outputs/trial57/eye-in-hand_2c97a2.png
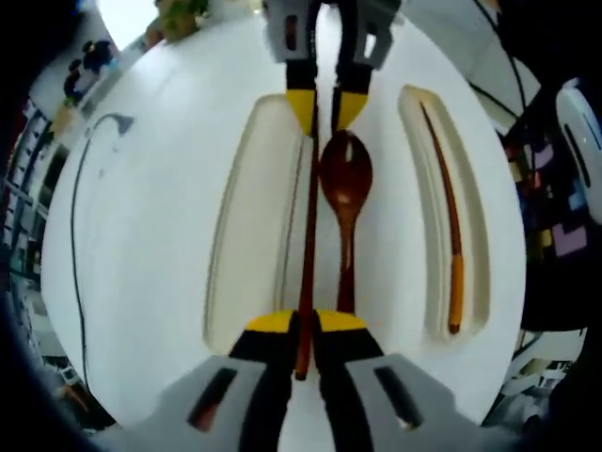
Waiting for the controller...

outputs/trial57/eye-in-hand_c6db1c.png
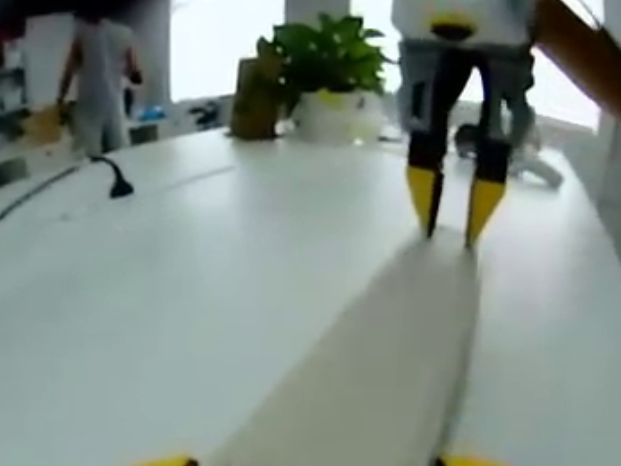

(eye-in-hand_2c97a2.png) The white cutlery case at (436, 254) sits 0.13 m from the camera.
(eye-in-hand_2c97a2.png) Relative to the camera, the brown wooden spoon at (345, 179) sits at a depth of 0.13 m.
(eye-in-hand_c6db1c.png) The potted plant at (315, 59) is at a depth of 0.93 m.
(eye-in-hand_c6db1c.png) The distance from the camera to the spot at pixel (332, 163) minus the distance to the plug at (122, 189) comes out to 0.18 m.
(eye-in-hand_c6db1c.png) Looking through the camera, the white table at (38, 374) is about 0.15 m away.
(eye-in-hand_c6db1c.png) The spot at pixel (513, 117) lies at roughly 0.20 m from the camera.
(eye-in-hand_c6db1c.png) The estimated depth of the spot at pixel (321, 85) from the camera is 0.97 m.
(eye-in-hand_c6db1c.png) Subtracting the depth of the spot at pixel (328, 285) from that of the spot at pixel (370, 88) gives 0.76 m.
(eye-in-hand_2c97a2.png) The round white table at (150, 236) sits 0.14 m from the camera.
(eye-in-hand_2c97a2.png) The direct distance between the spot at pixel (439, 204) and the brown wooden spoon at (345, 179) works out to 0.09 m.
